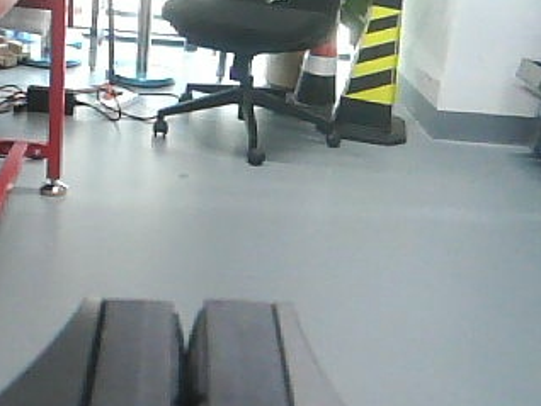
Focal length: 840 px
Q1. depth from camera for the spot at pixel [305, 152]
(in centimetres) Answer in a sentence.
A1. Along the camera's viewing axis, the spot at pixel [305, 152] is 291.5 centimetres out.

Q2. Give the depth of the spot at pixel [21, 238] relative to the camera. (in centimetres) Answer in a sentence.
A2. The camera sees the spot at pixel [21, 238] at a depth of 207.6 centimetres.

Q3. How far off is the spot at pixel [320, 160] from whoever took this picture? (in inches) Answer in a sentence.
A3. Along the camera's viewing axis, the spot at pixel [320, 160] is 112.6 inches out.

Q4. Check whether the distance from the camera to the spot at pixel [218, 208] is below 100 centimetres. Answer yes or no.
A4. no

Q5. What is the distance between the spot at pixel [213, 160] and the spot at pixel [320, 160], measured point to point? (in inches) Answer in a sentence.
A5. The Euclidean distance from the spot at pixel [213, 160] to the spot at pixel [320, 160] measures 14.6 inches.

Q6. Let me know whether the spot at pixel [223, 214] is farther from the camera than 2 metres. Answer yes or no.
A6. yes

